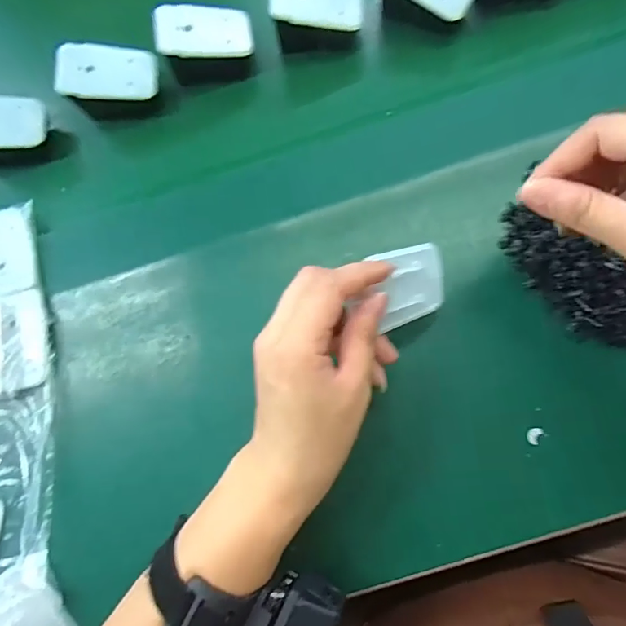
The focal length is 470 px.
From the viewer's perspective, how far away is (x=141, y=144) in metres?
0.379

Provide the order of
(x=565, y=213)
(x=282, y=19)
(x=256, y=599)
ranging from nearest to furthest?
(x=565, y=213) < (x=256, y=599) < (x=282, y=19)

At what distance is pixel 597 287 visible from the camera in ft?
0.974

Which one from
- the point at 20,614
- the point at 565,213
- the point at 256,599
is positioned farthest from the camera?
the point at 20,614

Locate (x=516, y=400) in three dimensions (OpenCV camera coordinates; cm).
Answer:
(13.2, 5.7, 30.2)

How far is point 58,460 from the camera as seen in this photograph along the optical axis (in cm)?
31.2

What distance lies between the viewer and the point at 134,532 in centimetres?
31.1

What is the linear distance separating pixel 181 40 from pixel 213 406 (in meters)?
0.262

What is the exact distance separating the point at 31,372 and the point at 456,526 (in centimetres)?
30.4

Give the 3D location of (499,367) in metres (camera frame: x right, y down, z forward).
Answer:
(0.123, 0.036, 0.309)

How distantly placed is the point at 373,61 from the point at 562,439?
31.6 centimetres

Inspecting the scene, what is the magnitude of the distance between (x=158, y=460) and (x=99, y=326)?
0.339 ft

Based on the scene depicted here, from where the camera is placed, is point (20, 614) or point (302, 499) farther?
point (20, 614)

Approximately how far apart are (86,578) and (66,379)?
0.423ft

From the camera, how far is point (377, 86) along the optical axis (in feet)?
1.275

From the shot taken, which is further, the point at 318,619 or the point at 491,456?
the point at 491,456

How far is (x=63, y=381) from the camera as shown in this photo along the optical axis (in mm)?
325

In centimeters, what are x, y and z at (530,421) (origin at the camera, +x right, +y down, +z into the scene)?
(13.8, 6.9, 29.7)

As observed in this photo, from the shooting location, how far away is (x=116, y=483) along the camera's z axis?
0.314 meters

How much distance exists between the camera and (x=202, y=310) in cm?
34.0

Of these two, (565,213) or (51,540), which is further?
(51,540)

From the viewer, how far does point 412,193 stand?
0.340 m

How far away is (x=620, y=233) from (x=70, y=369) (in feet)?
1.110
